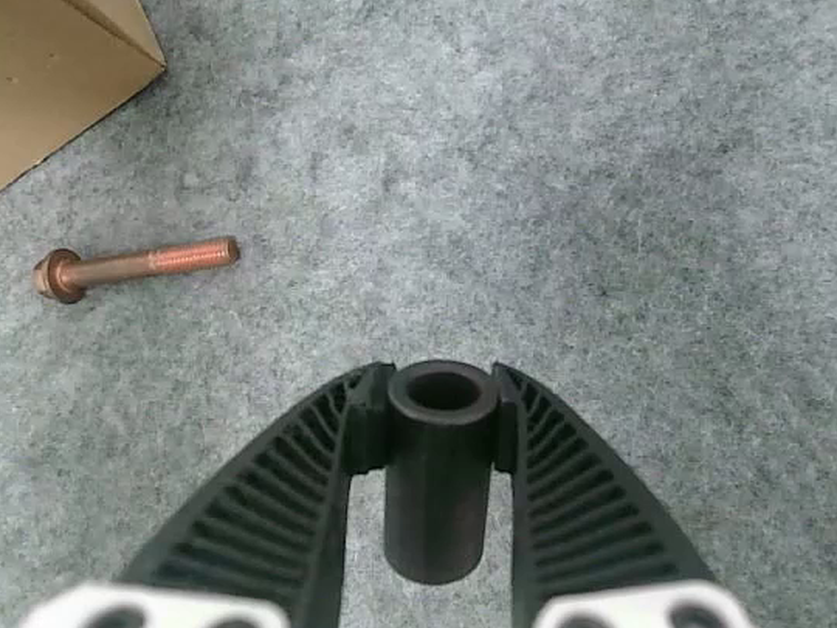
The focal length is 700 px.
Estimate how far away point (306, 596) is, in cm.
8.0
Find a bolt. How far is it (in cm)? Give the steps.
Position in the image: (132, 267)
Edge pixels: (35, 278), (231, 264)
Span in the image = √((231 − 35)² + (278 − 264)²) = 196 px
True span ≈ 7.3 cm
Distance = focal length × true span ÷ span in the image = 700 × 7.3 ÷ 196 = 26.1 cm
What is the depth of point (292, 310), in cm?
24.0
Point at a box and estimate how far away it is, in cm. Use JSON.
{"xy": [41, 22], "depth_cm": 23.0}
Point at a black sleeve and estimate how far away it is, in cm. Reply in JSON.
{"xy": [434, 464], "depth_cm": 11.8}
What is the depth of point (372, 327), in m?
0.23
